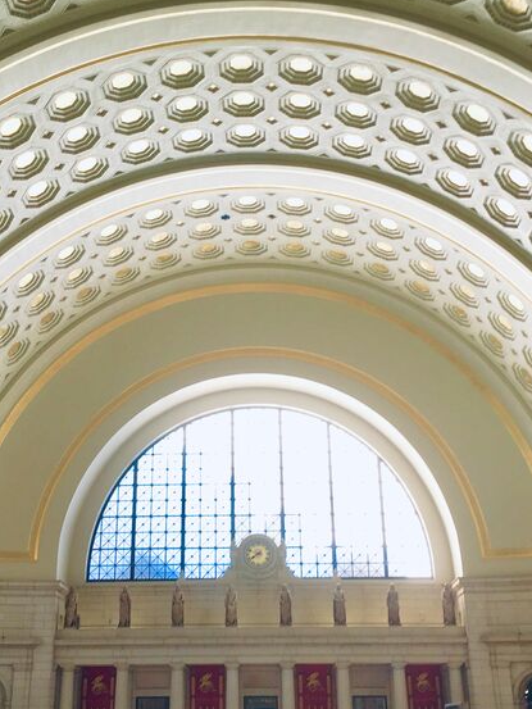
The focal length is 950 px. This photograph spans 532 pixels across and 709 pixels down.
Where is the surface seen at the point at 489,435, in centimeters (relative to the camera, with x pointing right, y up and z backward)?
(798, -288, -3450)

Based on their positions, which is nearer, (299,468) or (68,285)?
(68,285)

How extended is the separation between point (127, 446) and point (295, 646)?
32.7 feet

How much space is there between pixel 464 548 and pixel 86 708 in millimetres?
14632

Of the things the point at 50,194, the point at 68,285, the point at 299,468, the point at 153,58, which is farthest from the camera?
the point at 299,468

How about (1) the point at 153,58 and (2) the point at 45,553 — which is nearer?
(1) the point at 153,58

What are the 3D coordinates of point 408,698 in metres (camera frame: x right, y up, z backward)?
(5.00, -12.11, -34.25)

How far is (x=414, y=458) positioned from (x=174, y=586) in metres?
10.3

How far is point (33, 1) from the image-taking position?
63.9ft

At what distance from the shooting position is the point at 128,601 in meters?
35.3

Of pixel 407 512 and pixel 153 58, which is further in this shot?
pixel 407 512

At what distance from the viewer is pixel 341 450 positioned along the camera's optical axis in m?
38.2

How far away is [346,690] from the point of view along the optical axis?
34051mm

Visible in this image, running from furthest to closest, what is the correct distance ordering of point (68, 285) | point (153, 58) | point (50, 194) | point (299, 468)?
point (299, 468) > point (68, 285) > point (50, 194) > point (153, 58)

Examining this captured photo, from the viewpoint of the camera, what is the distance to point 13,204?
26140mm

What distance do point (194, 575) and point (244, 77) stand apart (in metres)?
20.3

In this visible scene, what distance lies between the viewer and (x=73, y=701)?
33801 millimetres

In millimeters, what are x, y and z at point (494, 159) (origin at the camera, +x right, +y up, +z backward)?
(5896, 5047, -24612)

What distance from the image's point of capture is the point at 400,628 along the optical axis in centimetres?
3449

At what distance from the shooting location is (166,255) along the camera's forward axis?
1311 inches

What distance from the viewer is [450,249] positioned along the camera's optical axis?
97.6 feet

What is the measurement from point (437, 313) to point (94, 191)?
1383cm

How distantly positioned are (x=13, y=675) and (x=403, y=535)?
15.3 m
